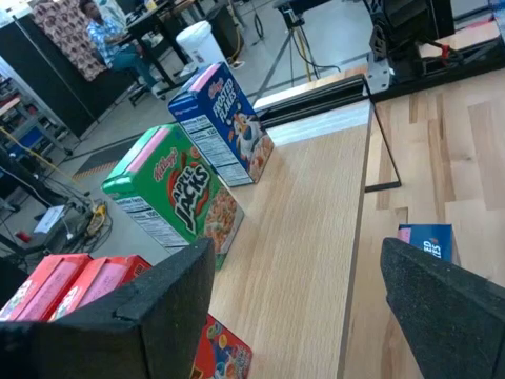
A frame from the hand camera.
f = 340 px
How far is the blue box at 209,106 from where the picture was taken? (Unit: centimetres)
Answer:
33.9
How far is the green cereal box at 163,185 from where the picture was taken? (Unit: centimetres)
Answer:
27.5
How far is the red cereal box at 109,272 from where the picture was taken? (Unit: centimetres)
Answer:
18.2
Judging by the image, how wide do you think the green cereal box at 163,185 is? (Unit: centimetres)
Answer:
7.9
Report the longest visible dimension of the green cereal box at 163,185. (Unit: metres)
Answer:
0.126
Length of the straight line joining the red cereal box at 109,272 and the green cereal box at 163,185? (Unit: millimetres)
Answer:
105
